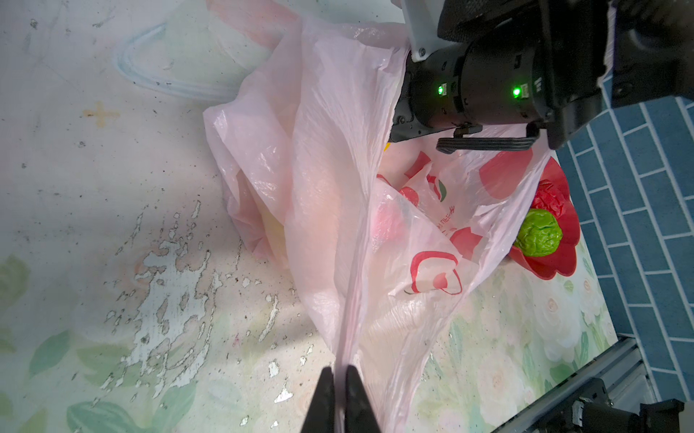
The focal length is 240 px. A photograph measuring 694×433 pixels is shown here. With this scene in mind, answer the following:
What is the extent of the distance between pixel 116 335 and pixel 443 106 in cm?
29.8

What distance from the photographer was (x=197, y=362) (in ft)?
0.669

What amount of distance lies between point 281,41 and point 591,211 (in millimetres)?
771

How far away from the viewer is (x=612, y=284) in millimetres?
572

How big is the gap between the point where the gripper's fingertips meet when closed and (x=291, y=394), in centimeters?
16.6

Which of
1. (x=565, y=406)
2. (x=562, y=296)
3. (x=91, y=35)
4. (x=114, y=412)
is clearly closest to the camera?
(x=114, y=412)

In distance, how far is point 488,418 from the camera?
12.74 inches

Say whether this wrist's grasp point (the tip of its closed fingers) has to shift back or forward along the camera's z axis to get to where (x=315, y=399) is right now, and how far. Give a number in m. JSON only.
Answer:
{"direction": "back", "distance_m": 0.018}

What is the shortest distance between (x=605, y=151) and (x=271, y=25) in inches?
29.80

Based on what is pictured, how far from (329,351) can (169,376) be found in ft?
0.453

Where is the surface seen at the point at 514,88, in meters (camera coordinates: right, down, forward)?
(0.098, -0.077, 0.135)

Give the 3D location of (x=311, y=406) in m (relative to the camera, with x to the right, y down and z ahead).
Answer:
(-0.008, 0.048, 0.073)

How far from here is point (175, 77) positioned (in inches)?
9.77

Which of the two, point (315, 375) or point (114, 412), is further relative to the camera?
point (315, 375)

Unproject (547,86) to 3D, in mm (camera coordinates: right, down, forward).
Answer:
(111, -75, 129)

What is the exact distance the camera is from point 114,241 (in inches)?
7.82

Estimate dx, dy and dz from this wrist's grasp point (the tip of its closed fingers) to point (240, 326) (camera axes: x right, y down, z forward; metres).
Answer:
(-0.088, 0.026, 0.129)

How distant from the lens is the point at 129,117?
0.223 m

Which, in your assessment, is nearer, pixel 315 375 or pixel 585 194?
pixel 315 375

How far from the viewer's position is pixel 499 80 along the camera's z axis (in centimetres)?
14.0

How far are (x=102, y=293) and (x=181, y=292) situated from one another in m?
0.053

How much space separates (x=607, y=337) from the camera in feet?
1.662

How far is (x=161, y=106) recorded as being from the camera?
0.237 meters

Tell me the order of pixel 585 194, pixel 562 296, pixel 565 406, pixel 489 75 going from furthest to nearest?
1. pixel 585 194
2. pixel 562 296
3. pixel 565 406
4. pixel 489 75

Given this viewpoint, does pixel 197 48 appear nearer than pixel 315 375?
No

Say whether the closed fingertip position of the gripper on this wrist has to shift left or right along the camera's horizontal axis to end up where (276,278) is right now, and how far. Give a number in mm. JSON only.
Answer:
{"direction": "left", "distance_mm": 61}

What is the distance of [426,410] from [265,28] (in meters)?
0.479
